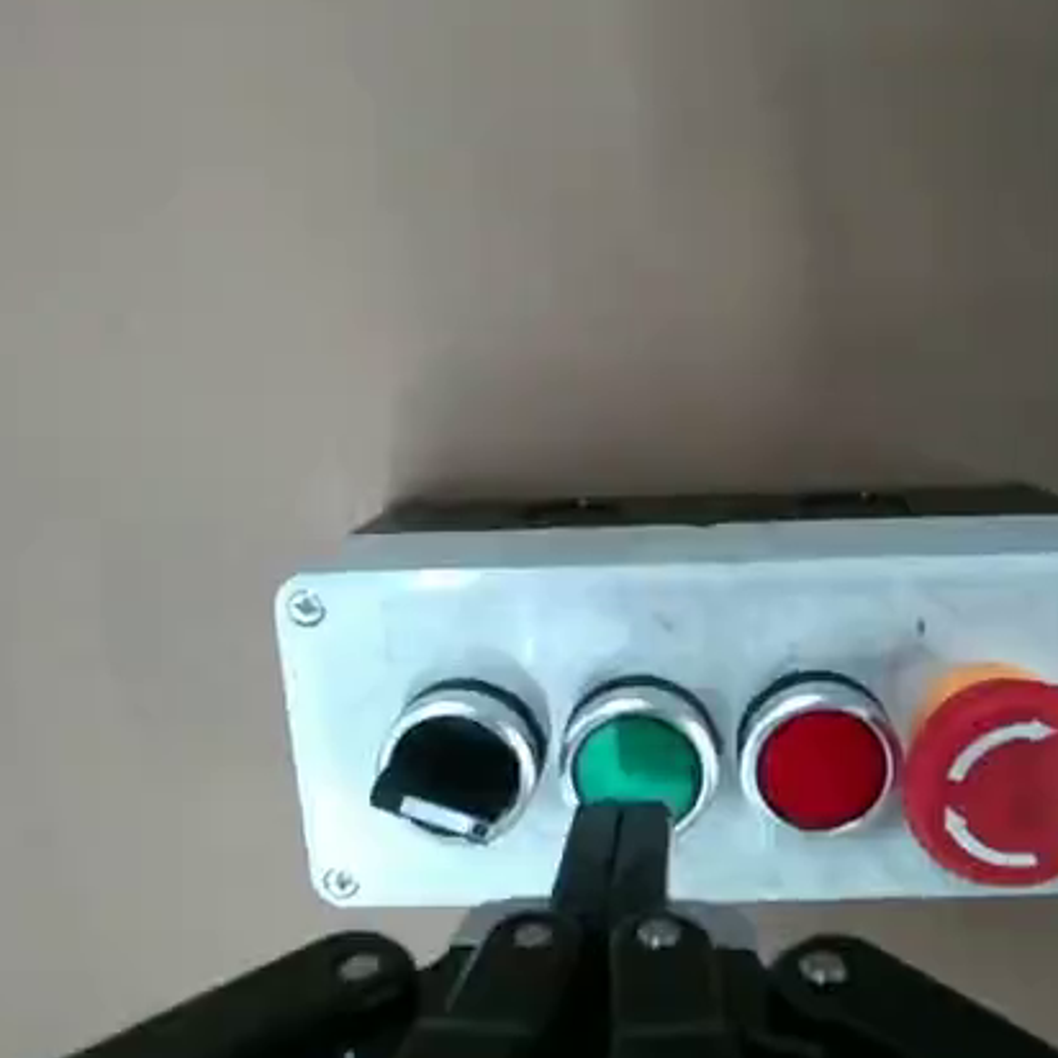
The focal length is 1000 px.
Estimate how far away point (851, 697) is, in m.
0.179
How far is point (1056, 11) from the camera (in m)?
0.221
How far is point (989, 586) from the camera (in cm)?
18.3
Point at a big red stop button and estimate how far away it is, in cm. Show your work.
Pixel: (1015, 769)
Edges: (1016, 679), (1016, 884)
Apparent size = 884 − 679 = 205 px
True size ≈ 3.7 cm
Distance from the camera = focal length × true size ÷ apparent size = 1000 × 3.7 ÷ 205 = 18.0 cm
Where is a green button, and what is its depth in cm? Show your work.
Pixel: (638, 756)
Edges: (578, 751), (699, 775)
Apparent size = √((699 − 578)² + (775 − 751)²) = 123 px
True size ≈ 2.2 cm
Distance from the camera = focal length × true size ÷ apparent size = 1000 × 2.2 ÷ 123 = 17.9 cm
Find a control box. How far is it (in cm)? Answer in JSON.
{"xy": [876, 697], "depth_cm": 18.6}
